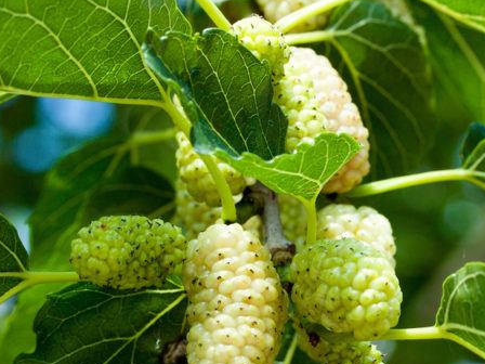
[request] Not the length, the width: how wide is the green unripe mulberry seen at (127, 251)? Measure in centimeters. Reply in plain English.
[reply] From the image, the width of the green unripe mulberry seen at (127, 251) is estimated at 1 cm.
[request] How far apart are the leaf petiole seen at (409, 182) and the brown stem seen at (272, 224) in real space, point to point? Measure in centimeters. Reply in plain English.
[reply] The distance of the leaf petiole seen at (409, 182) from the brown stem seen at (272, 224) is about 2 cm.
